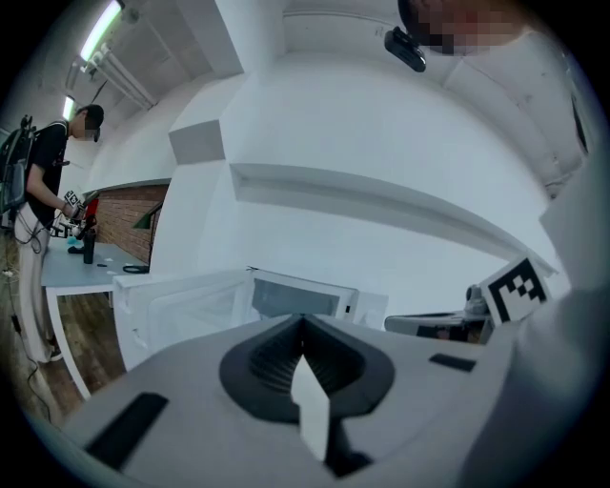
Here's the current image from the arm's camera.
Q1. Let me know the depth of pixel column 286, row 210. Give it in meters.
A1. approx. 0.764 meters

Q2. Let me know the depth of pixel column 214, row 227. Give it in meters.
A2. approx. 0.652 meters

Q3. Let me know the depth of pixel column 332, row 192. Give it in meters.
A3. approx. 0.761 meters

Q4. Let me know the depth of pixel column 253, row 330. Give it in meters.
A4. approx. 0.078 meters

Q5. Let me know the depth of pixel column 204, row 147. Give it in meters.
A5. approx. 0.584 meters

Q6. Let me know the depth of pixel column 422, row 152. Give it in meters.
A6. approx. 0.592 meters

